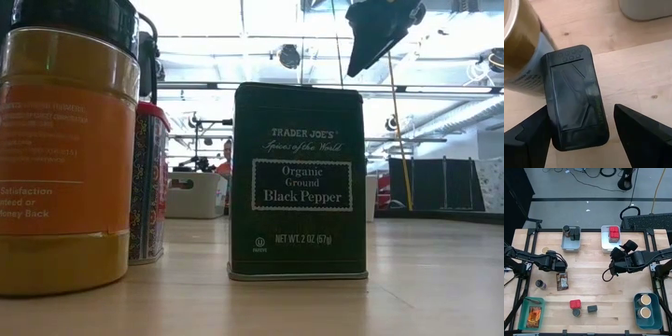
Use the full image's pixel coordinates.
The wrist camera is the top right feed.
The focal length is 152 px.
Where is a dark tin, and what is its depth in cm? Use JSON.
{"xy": [574, 95], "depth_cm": 8.4}
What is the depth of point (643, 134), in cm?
6.9
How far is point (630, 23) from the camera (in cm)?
16.7
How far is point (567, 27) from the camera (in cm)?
18.2
